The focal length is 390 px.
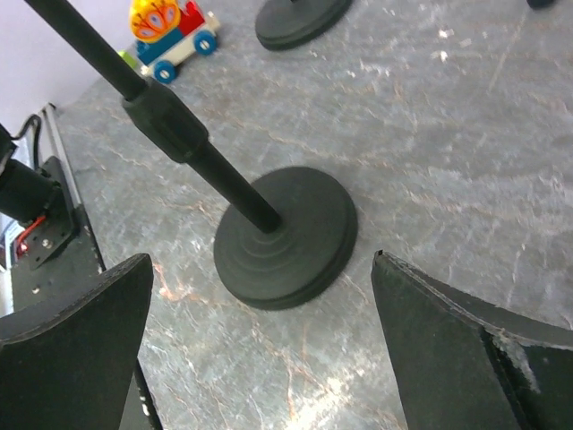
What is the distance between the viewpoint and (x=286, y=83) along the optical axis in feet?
1.231

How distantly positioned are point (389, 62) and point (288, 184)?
139 millimetres

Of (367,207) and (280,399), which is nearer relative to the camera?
(280,399)

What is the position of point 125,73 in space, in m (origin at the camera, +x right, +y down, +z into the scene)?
(-0.072, -0.064, 0.170)

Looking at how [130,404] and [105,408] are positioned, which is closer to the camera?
[105,408]

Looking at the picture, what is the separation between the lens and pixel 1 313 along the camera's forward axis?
408 millimetres

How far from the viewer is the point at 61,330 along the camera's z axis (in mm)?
80

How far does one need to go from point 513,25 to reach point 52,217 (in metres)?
0.488

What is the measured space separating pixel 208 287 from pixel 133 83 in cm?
16.6

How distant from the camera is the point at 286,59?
0.396 metres

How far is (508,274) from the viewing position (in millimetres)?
205

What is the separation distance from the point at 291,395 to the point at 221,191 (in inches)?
4.95

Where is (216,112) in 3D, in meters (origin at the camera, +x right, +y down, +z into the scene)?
(-0.075, -0.109, 0.408)

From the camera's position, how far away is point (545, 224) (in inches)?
8.22

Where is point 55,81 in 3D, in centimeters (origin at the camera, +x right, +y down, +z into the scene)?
(-41.3, -23.9, 66.9)

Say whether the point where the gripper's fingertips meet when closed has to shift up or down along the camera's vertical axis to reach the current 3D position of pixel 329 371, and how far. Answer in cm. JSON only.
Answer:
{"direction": "down", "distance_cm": 7.2}

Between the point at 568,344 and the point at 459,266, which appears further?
the point at 459,266

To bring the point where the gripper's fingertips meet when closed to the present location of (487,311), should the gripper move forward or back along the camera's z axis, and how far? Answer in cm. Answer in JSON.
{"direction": "back", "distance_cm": 5.8}

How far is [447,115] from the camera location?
0.271 m

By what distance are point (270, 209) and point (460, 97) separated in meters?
0.153

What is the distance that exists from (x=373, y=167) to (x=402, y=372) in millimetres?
181

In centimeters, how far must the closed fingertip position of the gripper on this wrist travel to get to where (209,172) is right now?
8.3

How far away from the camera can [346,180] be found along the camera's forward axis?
28.3 centimetres

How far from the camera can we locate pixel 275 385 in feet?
0.758

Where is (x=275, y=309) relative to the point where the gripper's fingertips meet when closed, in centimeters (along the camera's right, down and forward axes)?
(0.2, 4.5, 10.6)

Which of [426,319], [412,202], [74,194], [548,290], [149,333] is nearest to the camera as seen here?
[426,319]

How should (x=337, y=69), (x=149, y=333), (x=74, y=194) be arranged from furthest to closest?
(x=74, y=194), (x=337, y=69), (x=149, y=333)
